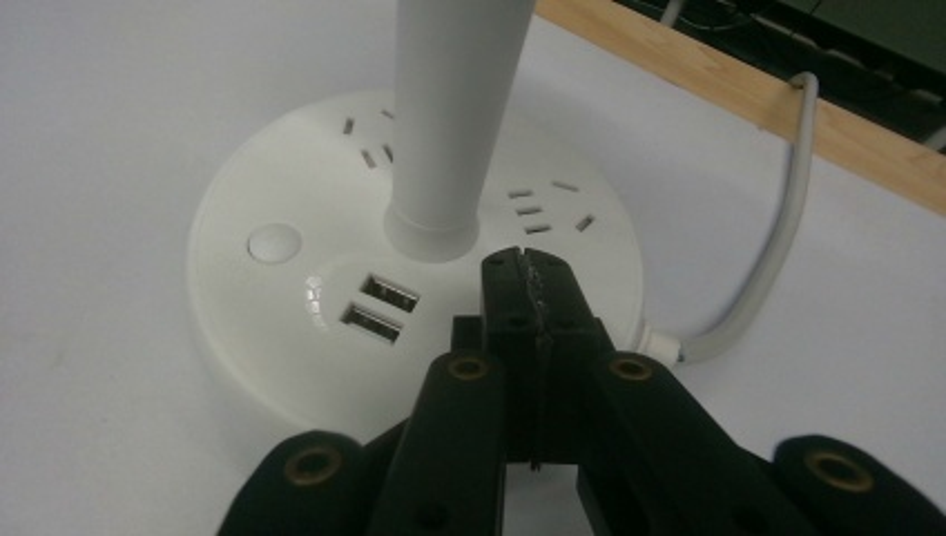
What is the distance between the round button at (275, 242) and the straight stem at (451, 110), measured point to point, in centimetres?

about 5.7cm

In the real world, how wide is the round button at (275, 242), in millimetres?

about 12mm

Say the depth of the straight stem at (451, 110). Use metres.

about 0.087m

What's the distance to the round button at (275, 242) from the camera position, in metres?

about 0.116m

